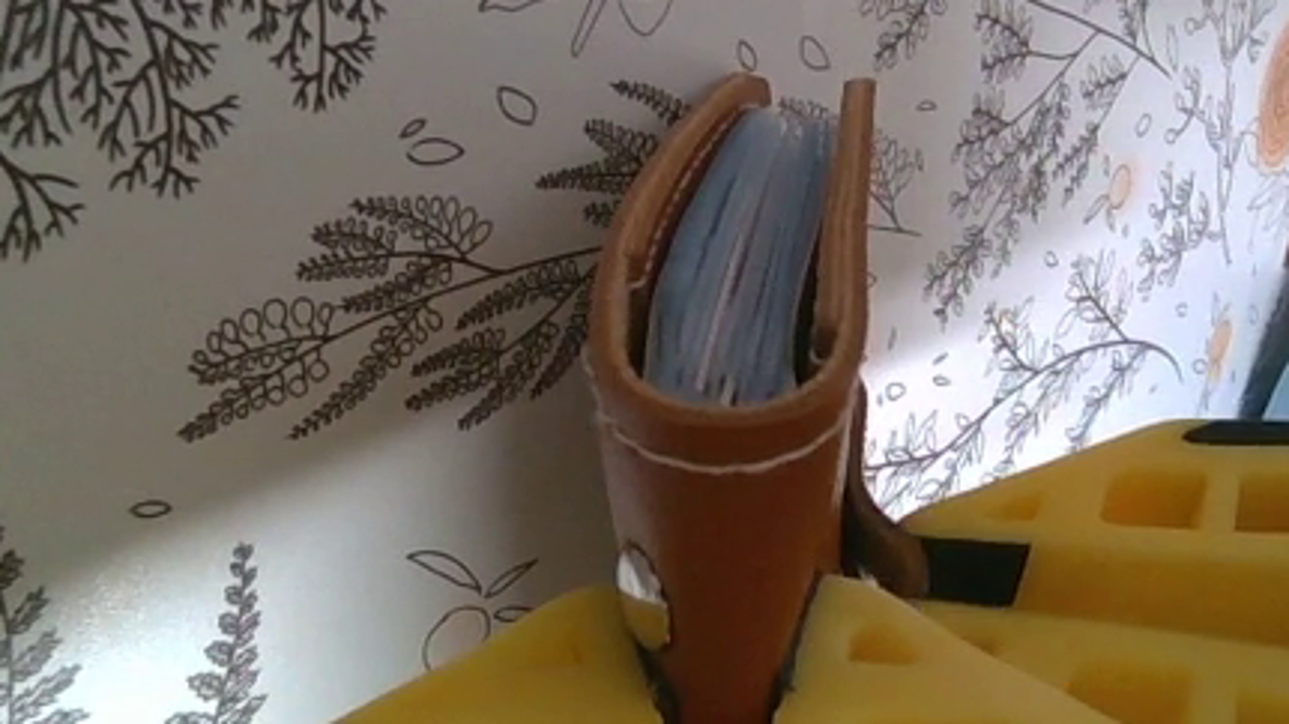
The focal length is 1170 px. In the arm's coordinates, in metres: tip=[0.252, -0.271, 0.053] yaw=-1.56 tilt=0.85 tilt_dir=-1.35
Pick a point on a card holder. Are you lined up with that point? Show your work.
Card holder: at (728, 378)
Where the gripper would land if it went straight down: (429, 496)
Error right in the image ≈ -0.001 m
Error up in the image ≈ 0.025 m
Image right, in the arm's axes = (cos(yaw), sin(yaw)) = (cos(-1.56), sin(-1.56)) = (0.011, -1.000)
Image up, in the arm's axes = (-sin(yaw), cos(yaw)) = (1.000, 0.011)
Move = error right × image right + error up × image up = -0.001 × (0.011, -1.000) + 0.025 × (1.000, 0.011) = (0.025, 0.001) m
New position = tip + move = (0.252, -0.271) + (0.025, 0.001) = (0.277, -0.270) m
Distance to move = √(0.025² + 0.001²) = 0.025 m
Lined up (within 0.02 m)? 0.025 ≥ 0.02, so no
